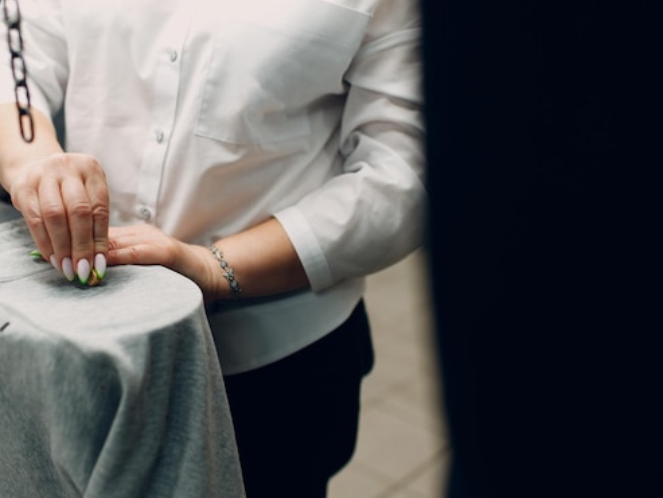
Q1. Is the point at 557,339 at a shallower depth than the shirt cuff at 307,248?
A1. yes

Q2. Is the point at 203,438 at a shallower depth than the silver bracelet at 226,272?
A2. yes

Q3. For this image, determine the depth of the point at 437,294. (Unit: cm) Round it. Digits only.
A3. 79

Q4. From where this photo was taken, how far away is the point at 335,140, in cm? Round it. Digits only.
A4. 132

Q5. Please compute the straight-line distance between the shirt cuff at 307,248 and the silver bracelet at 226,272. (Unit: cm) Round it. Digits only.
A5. 9

